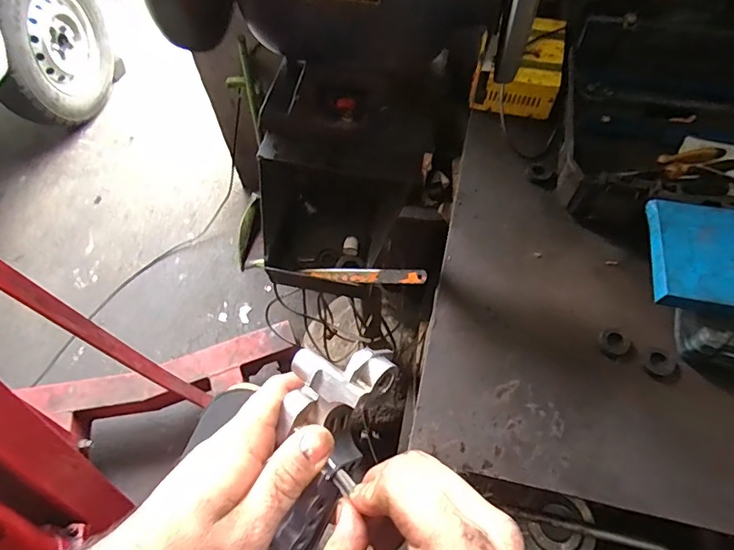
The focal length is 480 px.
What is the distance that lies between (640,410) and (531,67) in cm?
55.5

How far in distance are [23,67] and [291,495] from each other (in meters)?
2.296

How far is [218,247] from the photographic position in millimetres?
1782

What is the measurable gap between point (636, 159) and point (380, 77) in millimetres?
593

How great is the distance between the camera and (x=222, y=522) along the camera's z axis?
0.208 m

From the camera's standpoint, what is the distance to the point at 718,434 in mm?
582

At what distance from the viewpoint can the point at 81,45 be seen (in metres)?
2.261

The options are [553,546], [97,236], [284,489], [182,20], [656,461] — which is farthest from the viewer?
[97,236]

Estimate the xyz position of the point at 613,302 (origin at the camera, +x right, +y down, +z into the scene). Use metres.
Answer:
(0.341, 0.038, 0.663)

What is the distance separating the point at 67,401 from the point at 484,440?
3.983 feet

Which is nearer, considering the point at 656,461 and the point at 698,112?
the point at 656,461

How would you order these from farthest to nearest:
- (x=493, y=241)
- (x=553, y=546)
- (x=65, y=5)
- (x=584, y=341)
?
(x=65, y=5), (x=553, y=546), (x=493, y=241), (x=584, y=341)

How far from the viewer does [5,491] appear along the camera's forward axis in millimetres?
820

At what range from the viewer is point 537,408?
1.980 ft

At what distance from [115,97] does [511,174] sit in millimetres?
2429

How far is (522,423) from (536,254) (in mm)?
251

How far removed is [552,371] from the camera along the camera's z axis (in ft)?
2.037

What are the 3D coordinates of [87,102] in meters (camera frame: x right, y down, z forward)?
(-1.404, -0.867, 2.407)

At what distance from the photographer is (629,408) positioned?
601mm

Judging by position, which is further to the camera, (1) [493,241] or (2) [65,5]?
(2) [65,5]

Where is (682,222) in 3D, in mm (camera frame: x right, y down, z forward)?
(410, -68, 622)

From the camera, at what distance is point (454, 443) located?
1.922 ft

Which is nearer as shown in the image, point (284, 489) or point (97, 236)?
point (284, 489)
